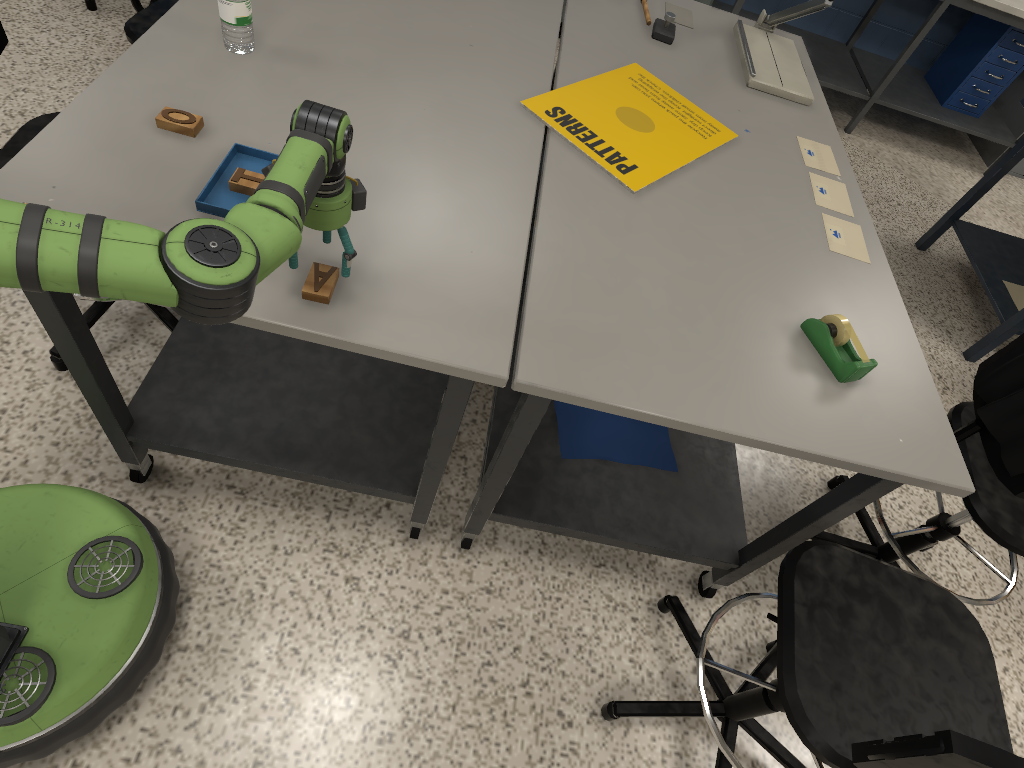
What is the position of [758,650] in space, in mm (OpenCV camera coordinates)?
(735, 795, 1816)

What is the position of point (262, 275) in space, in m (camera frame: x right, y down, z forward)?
(-0.272, -0.118, 0.664)

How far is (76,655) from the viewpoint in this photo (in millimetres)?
1212

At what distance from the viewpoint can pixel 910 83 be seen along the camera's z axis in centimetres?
411.0

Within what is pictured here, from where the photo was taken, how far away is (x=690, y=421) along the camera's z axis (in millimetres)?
1057

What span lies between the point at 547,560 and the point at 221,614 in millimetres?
885

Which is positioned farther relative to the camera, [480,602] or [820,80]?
[820,80]

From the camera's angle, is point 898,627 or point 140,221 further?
point 898,627

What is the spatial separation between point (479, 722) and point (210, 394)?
3.545 feet

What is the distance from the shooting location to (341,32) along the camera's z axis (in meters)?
1.498

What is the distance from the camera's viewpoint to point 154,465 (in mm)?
1696

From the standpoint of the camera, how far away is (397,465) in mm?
1589

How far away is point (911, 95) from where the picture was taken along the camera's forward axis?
399.0 centimetres

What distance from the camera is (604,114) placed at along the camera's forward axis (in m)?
1.563

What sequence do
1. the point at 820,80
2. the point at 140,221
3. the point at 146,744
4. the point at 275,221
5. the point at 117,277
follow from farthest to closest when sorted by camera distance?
the point at 820,80 → the point at 146,744 → the point at 140,221 → the point at 275,221 → the point at 117,277

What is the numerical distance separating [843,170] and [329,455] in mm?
1620

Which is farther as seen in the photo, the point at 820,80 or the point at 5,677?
the point at 820,80

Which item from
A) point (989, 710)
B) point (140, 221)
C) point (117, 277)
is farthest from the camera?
point (989, 710)

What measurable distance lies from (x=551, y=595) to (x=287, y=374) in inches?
38.26

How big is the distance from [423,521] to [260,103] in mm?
1073

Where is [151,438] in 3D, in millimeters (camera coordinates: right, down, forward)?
(-872, 132, 1473)

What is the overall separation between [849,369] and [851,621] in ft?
1.567

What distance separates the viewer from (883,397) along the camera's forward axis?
47.80 inches
